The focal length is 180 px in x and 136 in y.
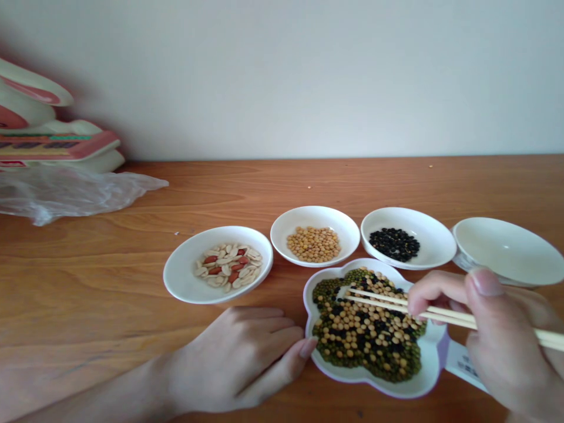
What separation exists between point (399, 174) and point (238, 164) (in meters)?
0.393

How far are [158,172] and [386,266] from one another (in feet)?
1.756

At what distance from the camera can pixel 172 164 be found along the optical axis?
1.620ft

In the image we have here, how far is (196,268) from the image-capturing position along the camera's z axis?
25.3 cm

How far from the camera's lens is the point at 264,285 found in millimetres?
246

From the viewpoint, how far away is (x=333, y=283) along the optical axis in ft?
0.749

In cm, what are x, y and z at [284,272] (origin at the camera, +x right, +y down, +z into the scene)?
(0.4, 11.4, 25.9)

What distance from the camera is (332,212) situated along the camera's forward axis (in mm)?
262

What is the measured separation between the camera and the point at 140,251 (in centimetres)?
30.9

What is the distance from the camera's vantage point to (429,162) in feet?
1.422

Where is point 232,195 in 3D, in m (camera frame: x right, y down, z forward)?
(-0.098, -0.043, 0.391)

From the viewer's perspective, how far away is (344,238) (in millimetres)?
263

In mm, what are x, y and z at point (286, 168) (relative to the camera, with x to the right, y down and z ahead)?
(14, -137, 446)

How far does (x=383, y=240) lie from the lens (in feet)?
0.863

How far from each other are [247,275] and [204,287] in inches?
2.05
